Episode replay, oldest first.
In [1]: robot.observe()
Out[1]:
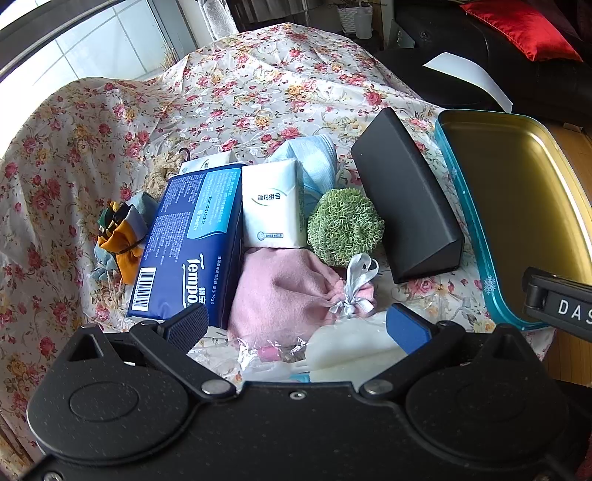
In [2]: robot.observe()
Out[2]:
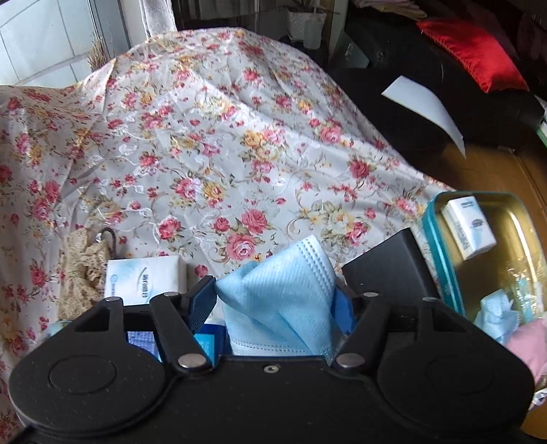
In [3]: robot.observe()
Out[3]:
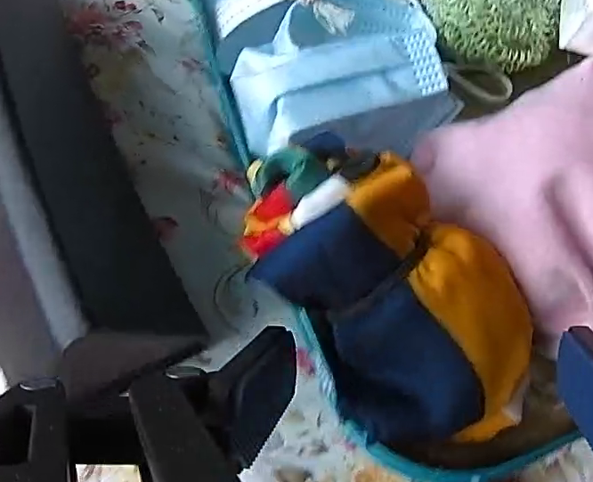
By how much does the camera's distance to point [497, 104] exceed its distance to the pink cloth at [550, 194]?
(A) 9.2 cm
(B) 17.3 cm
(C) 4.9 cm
(C) 4.9 cm
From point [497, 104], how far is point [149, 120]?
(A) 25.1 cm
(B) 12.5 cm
(B) 12.5 cm
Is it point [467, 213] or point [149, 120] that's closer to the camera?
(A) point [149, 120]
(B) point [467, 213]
(B) point [467, 213]
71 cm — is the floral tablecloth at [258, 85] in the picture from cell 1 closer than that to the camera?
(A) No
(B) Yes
(B) Yes
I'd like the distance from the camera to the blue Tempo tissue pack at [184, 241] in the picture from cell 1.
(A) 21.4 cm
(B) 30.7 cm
(A) 21.4 cm
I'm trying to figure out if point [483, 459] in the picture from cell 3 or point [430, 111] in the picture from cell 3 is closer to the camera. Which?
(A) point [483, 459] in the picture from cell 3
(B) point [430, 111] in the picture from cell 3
(A) point [483, 459] in the picture from cell 3
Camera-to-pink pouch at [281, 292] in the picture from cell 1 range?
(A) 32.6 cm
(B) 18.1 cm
(B) 18.1 cm
